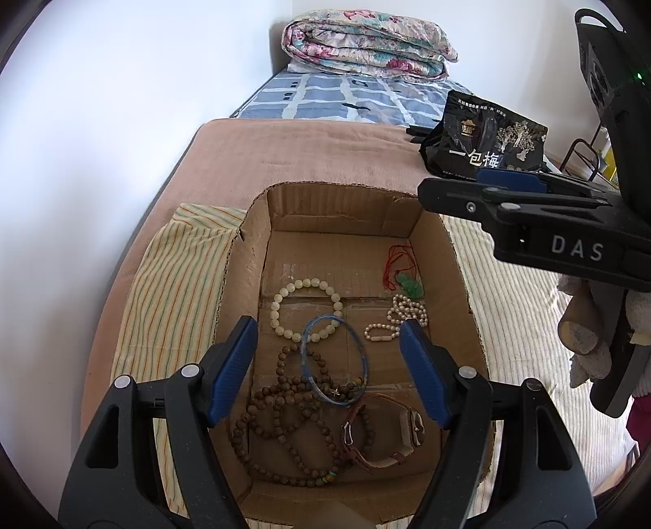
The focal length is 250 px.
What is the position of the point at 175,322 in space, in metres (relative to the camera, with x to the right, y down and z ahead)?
(-0.140, 0.062, 0.198)

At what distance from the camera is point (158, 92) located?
0.260 metres

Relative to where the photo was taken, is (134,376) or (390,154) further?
(390,154)

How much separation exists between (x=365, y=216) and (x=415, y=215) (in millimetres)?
52

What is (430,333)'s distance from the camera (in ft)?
0.678

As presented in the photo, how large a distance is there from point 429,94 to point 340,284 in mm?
937

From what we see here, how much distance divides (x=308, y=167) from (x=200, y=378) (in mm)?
334

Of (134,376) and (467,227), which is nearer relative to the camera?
(134,376)

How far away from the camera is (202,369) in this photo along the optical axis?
2.90 inches

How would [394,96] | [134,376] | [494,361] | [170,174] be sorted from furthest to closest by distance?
[394,96] → [170,174] → [494,361] → [134,376]

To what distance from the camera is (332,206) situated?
0.244m

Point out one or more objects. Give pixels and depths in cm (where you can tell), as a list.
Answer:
- blue bangle (334, 359)
- pink strap (390, 431): 15.6 cm
- brown blanket (309, 150): 38.8 cm
- open cardboard box (284, 203): 24.0 cm
- folded floral quilt (366, 41)
- red cord (409, 285)

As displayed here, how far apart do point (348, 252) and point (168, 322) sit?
192 mm

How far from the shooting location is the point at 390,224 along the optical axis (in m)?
0.257

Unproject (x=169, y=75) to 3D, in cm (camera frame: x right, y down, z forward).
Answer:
(-25.7, -29.7, 27.0)

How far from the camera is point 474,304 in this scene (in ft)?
0.756

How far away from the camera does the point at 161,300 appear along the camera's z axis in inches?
8.21

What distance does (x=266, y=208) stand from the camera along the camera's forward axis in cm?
23.5
